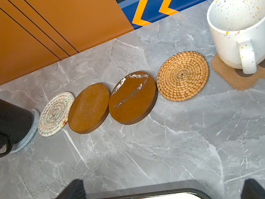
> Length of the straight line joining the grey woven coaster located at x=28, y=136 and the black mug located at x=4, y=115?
Best guess: 73 millimeters.
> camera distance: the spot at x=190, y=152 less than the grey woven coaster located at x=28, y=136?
yes
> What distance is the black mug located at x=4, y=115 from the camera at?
The depth is 495 millimeters.
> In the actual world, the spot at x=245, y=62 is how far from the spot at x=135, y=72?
It comes to 247 millimeters.
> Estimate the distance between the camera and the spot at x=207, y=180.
Looks like 278 millimeters.
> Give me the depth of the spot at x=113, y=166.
About 375 millimeters.
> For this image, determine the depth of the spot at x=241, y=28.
Looks like 322 millimeters.
